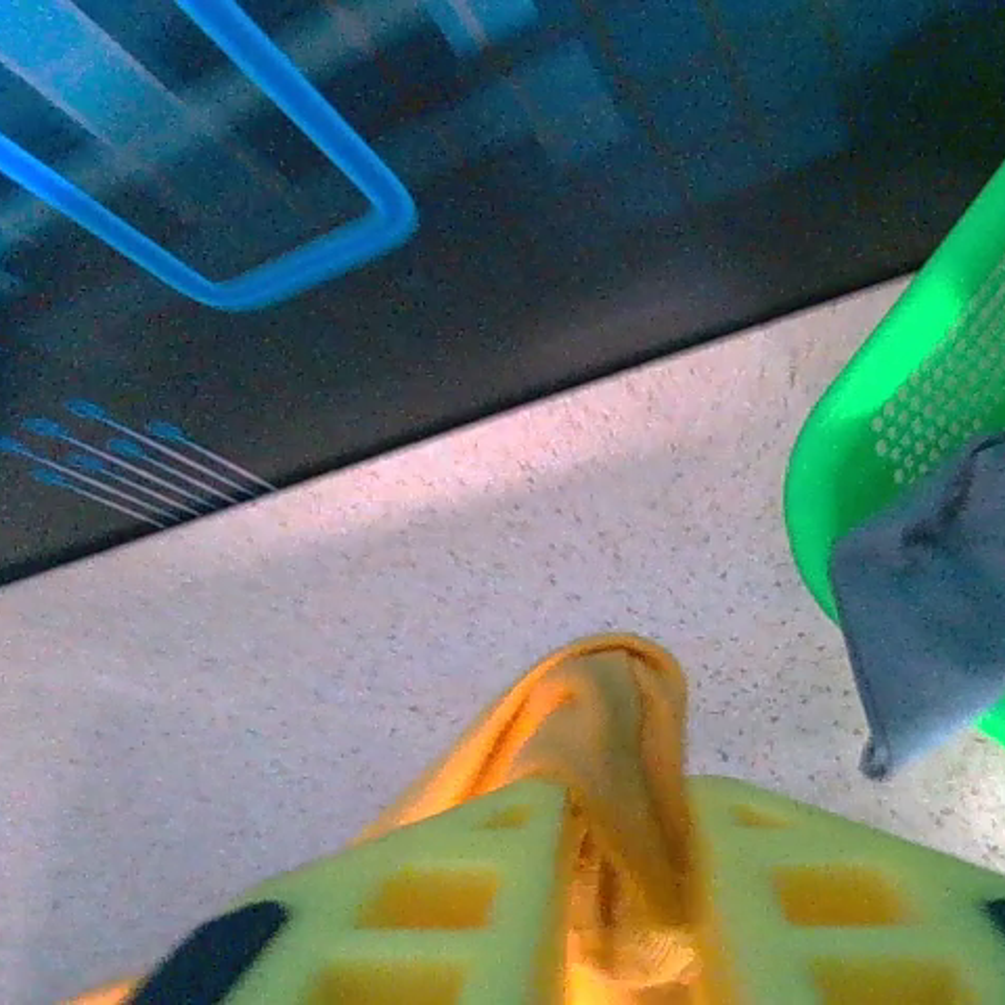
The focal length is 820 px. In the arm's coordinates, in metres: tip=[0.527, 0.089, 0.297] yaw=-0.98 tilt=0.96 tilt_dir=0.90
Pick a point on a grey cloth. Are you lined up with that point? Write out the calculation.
Grey cloth: pixel (991, 564)
Going straight down, the gripper lands at: (628, 815)
Error right in the image ≈ 0.047 m
Error up in the image ≈ 0.092 m
Image right, in the arm's axes = (cos(yaw), sin(yaw)) = (cos(-0.98), sin(-0.98)) = (0.557, -0.830)
Image up, in the arm's axes = (-sin(yaw), cos(yaw)) = (0.830, 0.557)
Move = error right * image right + error up * image up = 0.047 * (0.557, -0.830) + 0.092 * (0.830, 0.557) = (0.103, 0.012) m
New position = tip + move = (0.527, 0.089) + (0.103, 0.012) = (0.630, 0.101) m
Length of the move = sqrt(0.103^2 + 0.012^2) = 0.104 m
Lined up (within 0.02 m)? 0.104 >= 0.02, so no
